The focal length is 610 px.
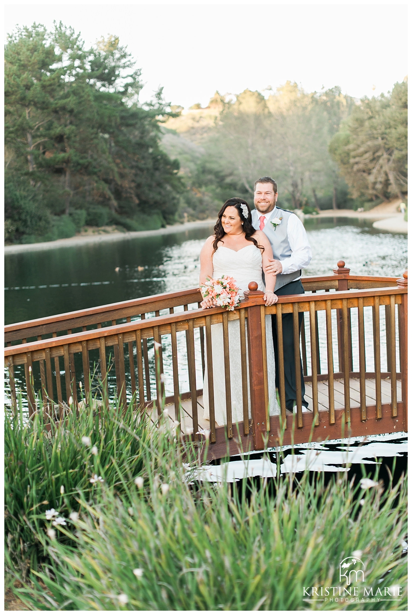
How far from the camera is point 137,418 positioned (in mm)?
3209

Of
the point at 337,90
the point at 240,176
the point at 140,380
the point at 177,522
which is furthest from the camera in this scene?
the point at 337,90

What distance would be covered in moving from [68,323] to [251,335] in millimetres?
1293

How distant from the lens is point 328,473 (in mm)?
4145

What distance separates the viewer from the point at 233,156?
6412 centimetres

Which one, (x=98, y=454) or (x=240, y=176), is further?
(x=240, y=176)

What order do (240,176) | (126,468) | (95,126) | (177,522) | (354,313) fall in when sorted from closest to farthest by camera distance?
(177,522) → (126,468) → (354,313) → (95,126) → (240,176)

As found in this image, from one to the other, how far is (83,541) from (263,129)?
66357 millimetres

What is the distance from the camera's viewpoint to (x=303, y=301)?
13.1ft

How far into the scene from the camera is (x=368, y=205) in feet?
184

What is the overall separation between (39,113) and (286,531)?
115 feet

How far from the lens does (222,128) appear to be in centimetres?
6612

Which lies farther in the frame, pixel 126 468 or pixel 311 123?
pixel 311 123

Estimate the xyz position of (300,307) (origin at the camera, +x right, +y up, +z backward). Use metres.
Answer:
(0.63, 0.00, -4.02)

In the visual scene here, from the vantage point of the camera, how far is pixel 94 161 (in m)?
38.3

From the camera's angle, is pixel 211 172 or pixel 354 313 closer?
pixel 354 313

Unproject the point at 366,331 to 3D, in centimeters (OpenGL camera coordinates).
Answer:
(239, -35, -905)

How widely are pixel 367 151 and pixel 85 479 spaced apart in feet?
166

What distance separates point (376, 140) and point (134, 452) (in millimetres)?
49845

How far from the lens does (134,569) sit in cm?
194

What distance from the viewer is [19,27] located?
3553 cm

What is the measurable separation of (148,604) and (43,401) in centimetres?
151

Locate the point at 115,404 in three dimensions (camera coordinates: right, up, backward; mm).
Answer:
(-563, -602, -3787)
